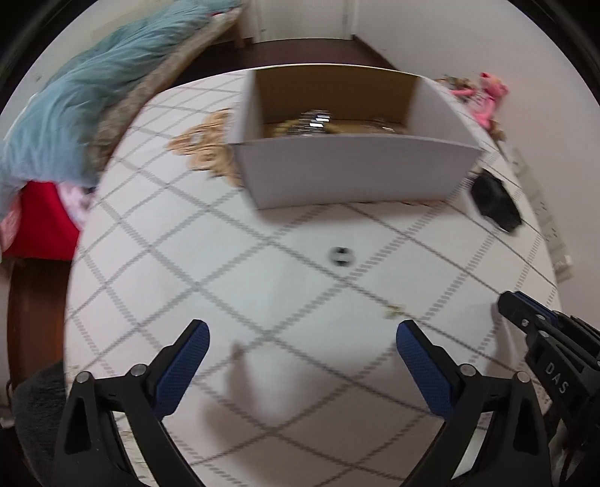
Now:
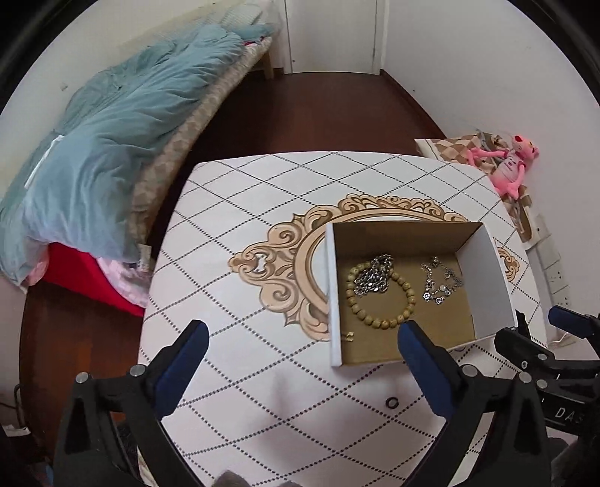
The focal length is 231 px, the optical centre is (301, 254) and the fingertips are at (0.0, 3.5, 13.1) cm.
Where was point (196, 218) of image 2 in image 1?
[146, 125]
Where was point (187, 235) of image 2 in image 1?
[136, 139]
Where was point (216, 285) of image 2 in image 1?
[152, 164]
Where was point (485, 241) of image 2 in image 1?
[426, 89]
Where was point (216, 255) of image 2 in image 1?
[157, 143]
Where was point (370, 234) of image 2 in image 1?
[301, 86]
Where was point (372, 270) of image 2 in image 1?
[305, 122]
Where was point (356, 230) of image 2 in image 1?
[283, 78]
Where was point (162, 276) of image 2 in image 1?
[108, 175]
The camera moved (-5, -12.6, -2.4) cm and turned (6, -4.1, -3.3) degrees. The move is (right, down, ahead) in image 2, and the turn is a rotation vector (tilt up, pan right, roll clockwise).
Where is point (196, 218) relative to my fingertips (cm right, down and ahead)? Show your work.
Match in image 1: (146, 125)
Lens distortion: too large to triangulate
Depth by eye ≈ 30.6 cm
Right of the camera ≈ -15.3 cm
Down from the camera ≈ -5.3 cm
From the fingertips = (right, down, depth) − fingertips = (-15.3, -5.3, 30.6) − (0.0, 3.5, 13.1) = (-15.3, -8.8, 17.5) cm
Between the fingers? no
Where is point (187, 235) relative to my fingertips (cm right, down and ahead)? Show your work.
Match in image 1: (136, 139)
Lens distortion: too large to triangulate
Depth by eye ≈ 29.2 cm
Right of the camera ≈ -15.9 cm
Down from the camera ≈ -2.6 cm
From the fingertips = (right, down, depth) − fingertips = (-15.9, -2.6, 29.2) − (0.0, 3.5, 13.1) = (-15.9, -6.1, 16.1) cm
Between the fingers? no
